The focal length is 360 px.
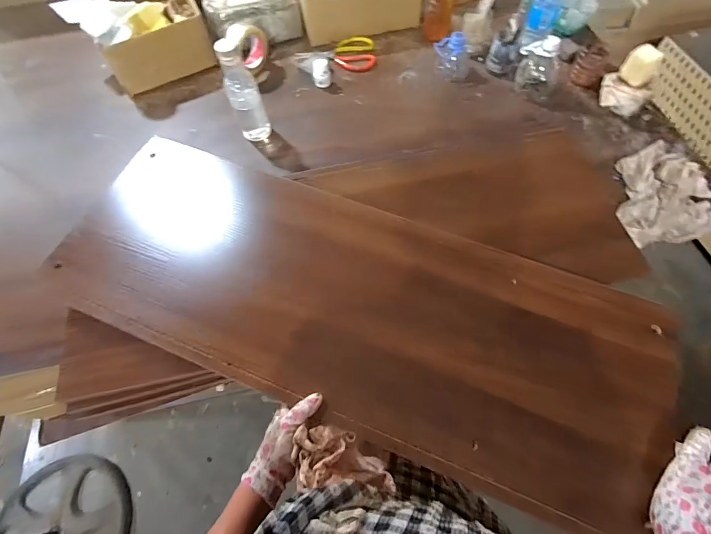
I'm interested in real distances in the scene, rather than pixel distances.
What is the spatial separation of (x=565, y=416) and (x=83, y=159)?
4.157ft

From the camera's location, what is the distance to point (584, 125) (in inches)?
31.72

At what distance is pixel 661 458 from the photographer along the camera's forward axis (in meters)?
0.45

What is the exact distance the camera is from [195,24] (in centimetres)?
89.3

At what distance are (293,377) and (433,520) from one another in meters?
0.26

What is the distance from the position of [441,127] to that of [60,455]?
65.10 inches

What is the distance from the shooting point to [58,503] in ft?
3.85

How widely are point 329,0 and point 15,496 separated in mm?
1821

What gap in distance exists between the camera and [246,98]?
0.76 metres

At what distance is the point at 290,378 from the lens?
1.713 feet

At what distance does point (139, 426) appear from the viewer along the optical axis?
4.255 feet

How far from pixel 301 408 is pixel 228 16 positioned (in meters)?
0.94

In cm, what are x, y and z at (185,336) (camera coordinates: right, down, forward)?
(-25.5, 10.4, 54.0)

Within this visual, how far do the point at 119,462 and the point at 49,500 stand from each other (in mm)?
226

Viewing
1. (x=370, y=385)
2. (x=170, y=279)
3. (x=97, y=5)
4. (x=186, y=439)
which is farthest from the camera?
(x=186, y=439)

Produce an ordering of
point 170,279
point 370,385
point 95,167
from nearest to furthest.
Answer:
1. point 370,385
2. point 170,279
3. point 95,167

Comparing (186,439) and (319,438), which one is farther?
(186,439)

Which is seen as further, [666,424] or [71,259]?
[71,259]

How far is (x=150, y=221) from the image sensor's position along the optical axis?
619 millimetres

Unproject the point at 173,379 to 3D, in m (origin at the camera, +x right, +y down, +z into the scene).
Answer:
(-0.299, 0.184, 0.589)

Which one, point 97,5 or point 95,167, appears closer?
point 97,5

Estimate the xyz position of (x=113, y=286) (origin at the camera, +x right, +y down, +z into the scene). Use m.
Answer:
(-0.384, 0.031, 0.571)

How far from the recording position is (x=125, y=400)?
0.57 metres
